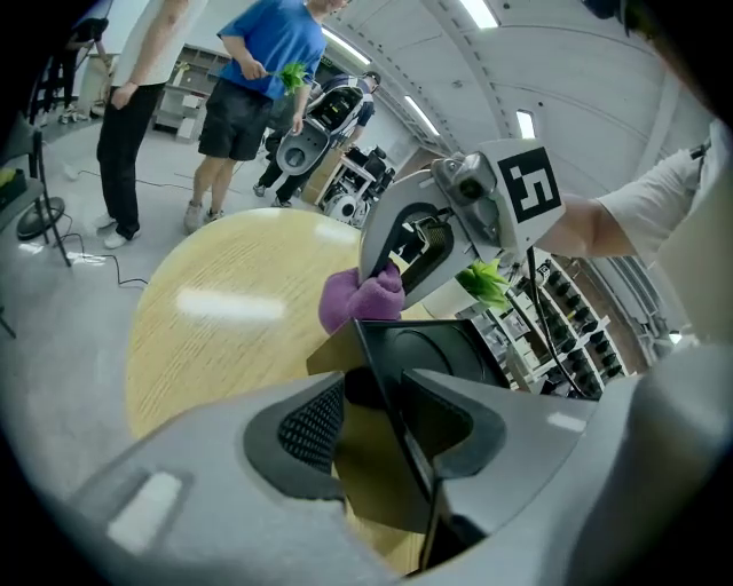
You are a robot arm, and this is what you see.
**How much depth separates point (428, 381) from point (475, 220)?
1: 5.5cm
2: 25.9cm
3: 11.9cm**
1

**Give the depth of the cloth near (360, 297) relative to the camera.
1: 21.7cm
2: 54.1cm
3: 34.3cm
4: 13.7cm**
4

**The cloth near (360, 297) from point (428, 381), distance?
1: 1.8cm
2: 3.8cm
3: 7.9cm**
3

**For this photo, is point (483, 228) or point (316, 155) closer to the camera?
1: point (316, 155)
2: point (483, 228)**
2

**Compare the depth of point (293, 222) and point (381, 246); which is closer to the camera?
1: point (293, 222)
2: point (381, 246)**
2

